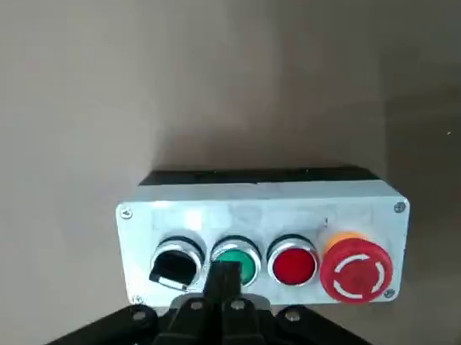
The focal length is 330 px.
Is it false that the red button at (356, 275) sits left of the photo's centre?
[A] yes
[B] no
[A] yes
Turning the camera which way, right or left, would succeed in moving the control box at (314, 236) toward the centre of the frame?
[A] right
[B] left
[A] right
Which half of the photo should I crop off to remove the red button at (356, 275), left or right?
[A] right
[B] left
[A] right
